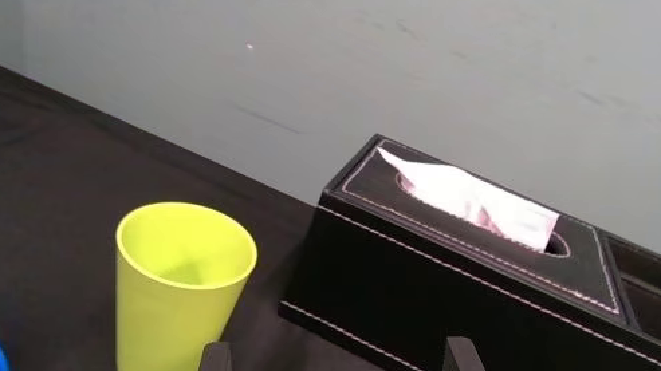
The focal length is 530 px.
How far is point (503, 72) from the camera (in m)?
0.617
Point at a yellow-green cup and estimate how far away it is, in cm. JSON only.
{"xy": [187, 257], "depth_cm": 27.4}
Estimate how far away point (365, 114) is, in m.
0.694
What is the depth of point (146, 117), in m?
0.820
